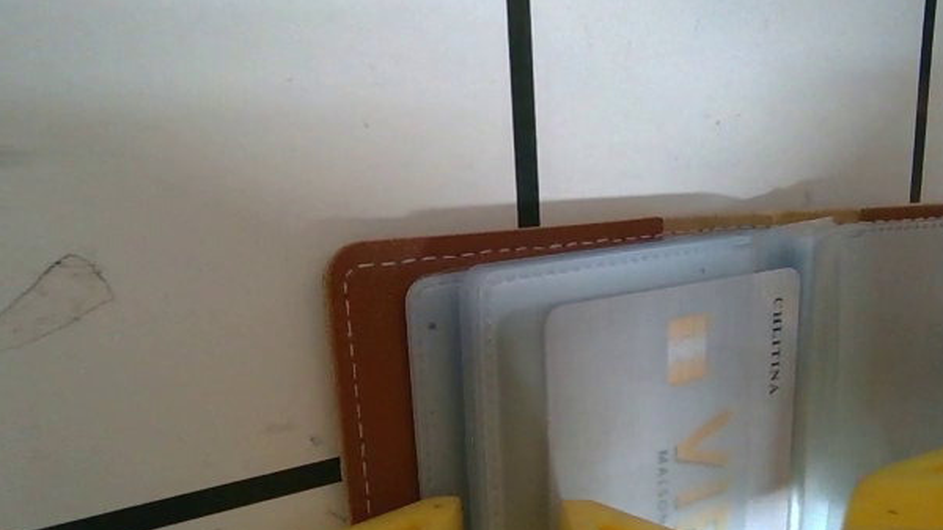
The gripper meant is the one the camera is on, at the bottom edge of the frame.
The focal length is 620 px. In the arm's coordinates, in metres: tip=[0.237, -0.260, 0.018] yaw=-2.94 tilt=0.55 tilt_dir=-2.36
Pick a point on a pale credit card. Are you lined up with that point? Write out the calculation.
Pale credit card: pixel (670, 381)
Where the gripper would land: (507, 529)
Offset right in the image ≈ 0.028 m
Offset up in the image ≈ 0.021 m
Image right, in the arm's axes = (cos(yaw), sin(yaw)) = (cos(-2.94), sin(-2.94)) = (-0.980, -0.200)
Image up, in the arm's axes = (-sin(yaw), cos(yaw)) = (0.200, -0.980)
Move = offset right · image right + offset up · image up = 0.028 · (-0.980, -0.200) + 0.021 · (0.200, -0.980) = (-0.023, -0.026) m
Target = tip + move = (0.237, -0.260) + (-0.023, -0.026) = (0.214, -0.286) m
Distance to move = √((-0.023)² + (-0.026)²) = 0.035 m
Lined up (within 0.02 m)? 0.035 ≥ 0.02, so no
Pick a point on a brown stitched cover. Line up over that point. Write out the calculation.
Brown stitched cover: pixel (370, 276)
Where the gripper would land: (507, 529)
Offset right in the image ≈ -0.018 m
Offset up in the image ≈ 0.039 m
Image right, in the arm's axes = (cos(yaw), sin(yaw)) = (cos(-2.94), sin(-2.94)) = (-0.980, -0.200)
Image up, in the arm's axes = (-sin(yaw), cos(yaw)) = (0.200, -0.980)
Move = offset right · image right + offset up · image up = -0.018 · (-0.980, -0.200) + 0.039 · (0.200, -0.980) = (0.025, -0.035) m
Target = tip + move = (0.237, -0.260) + (0.025, -0.035) = (0.262, -0.295) m
Distance to move = √(0.025² + (-0.035)²) = 0.043 m
Already lined up (within 0.02 m)? 0.043 ≥ 0.02, so no
